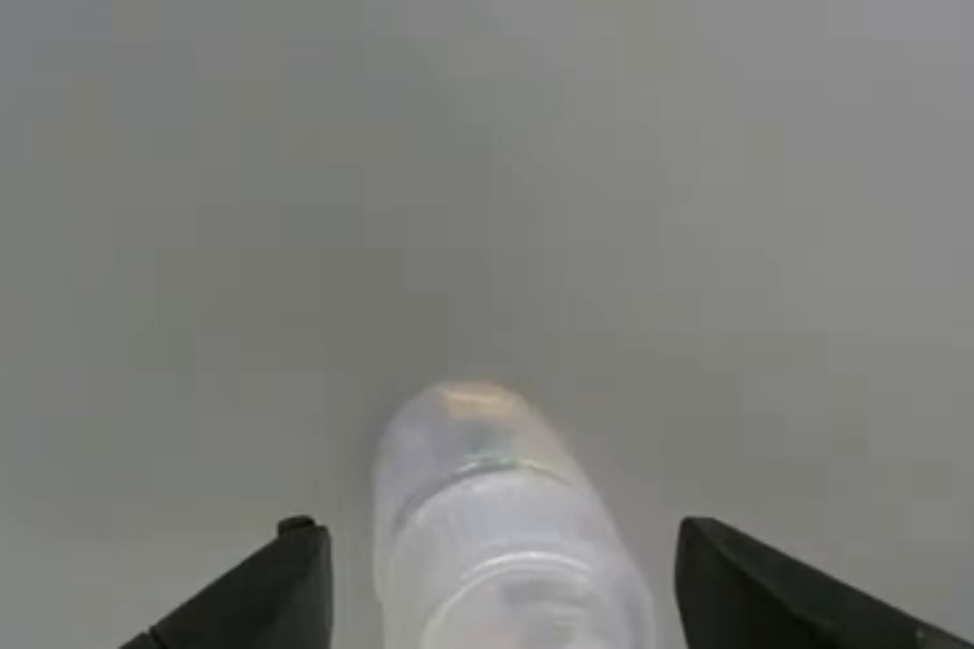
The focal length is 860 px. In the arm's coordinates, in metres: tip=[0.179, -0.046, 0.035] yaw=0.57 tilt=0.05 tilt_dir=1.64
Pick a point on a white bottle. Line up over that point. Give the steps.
White bottle: at (515, 600)
Going straight down, the gripper lands at: (525, 563)
Error right in the picture ~ -0.003 m
Error up in the picture ~ 0.003 m
Picture right, in the arm's axes = (cos(yaw), sin(yaw)) = (cos(0.57), sin(0.57)) = (0.842, 0.540)
Picture up, in the arm's axes = (-sin(yaw), cos(yaw)) = (-0.540, 0.842)
Move = error right * picture right + error up * picture up = -0.003 * (0.842, 0.540) + 0.003 * (-0.540, 0.842) = (-0.004, 0.001) m
Target = tip + move = (0.179, -0.046) + (-0.004, 0.001) = (0.175, -0.045) m
Distance to move = sqrt((-0.004)**2 + 0.001**2) = 0.004 m
Lined up before moving (within 0.02 m)? 0.004 < 0.02, so yes
